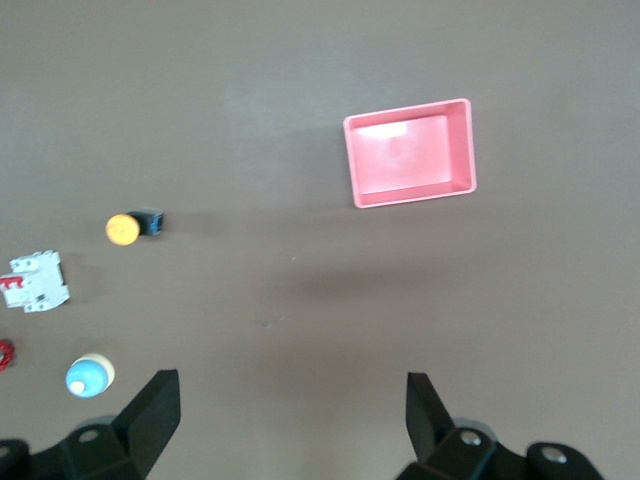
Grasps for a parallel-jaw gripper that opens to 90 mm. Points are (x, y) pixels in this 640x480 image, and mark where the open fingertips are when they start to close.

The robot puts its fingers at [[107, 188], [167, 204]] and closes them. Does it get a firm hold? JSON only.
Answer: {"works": false, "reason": "misses"}

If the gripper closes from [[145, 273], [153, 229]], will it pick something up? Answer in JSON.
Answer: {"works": false, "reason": "finger_hits_object"}

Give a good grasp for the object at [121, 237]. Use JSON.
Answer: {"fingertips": [[125, 204], [143, 246]]}

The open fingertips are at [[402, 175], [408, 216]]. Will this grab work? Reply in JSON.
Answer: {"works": true}

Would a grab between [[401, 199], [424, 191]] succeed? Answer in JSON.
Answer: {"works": false, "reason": "too_narrow"}

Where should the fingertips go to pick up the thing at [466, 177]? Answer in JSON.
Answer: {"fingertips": [[400, 101], [403, 124]]}

